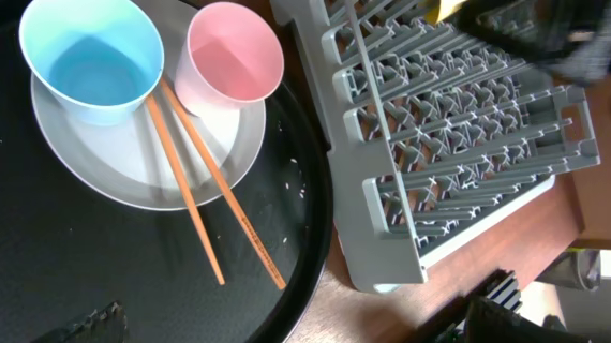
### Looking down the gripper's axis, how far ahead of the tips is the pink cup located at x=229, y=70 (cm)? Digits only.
26.7

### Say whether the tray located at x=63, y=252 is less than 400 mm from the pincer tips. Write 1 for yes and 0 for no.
1

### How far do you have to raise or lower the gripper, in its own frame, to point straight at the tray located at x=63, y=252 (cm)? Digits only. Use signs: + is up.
-8.5

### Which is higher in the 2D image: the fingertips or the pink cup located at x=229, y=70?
the pink cup located at x=229, y=70

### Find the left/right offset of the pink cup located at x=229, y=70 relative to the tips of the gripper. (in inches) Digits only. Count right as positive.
-2.5

